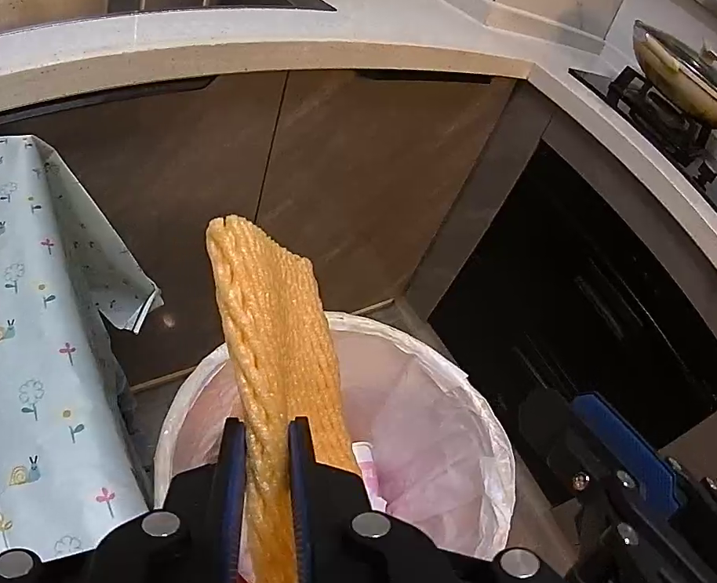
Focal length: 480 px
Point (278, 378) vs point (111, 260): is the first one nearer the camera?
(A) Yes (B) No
A

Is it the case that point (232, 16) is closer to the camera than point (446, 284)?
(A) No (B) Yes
B

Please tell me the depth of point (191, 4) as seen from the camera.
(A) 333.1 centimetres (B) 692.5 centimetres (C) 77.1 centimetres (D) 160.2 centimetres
C

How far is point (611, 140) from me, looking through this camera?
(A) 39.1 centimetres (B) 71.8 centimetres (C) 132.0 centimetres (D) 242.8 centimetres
B

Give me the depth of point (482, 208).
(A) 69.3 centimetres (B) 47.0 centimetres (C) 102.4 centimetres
C

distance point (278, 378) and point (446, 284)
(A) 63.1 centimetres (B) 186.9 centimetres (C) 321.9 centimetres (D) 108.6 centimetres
D

